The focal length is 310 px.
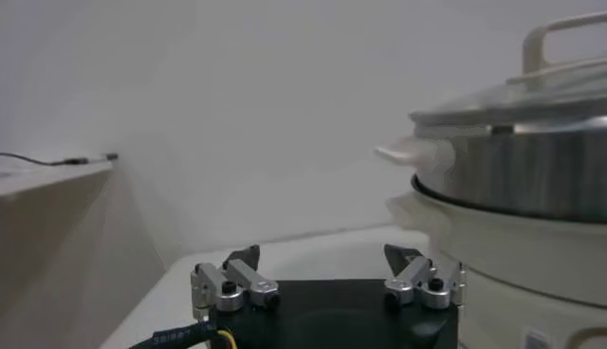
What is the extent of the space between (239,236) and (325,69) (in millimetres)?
358

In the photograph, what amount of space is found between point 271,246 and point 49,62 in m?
0.52

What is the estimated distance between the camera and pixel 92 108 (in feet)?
1.87

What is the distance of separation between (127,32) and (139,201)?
1.009 feet

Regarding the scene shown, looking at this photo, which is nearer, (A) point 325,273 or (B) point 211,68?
(A) point 325,273

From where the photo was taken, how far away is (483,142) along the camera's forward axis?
0.714 feet

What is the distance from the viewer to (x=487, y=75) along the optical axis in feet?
1.86

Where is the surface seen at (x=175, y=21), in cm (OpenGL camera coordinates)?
(-23.0, 27.5, -54.5)

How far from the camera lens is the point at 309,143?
58.9 cm

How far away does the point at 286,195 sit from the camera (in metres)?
0.60

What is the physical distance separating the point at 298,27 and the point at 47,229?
0.61 meters

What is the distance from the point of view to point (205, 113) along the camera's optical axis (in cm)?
57.6

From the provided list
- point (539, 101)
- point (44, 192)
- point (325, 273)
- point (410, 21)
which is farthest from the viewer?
point (44, 192)

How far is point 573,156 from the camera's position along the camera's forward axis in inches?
7.11

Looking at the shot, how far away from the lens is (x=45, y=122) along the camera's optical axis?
0.57 metres

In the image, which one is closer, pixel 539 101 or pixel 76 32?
pixel 539 101

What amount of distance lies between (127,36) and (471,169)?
596 millimetres

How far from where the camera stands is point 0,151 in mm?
581

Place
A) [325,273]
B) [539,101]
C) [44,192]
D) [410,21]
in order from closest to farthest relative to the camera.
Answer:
[539,101], [325,273], [410,21], [44,192]

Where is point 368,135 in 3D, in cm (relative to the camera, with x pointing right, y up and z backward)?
(11.7, 8.0, -58.7)

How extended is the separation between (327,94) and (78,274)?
0.61 metres

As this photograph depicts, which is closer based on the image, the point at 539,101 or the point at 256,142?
the point at 539,101

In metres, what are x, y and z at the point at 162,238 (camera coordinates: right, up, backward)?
(-0.284, -0.120, -0.613)
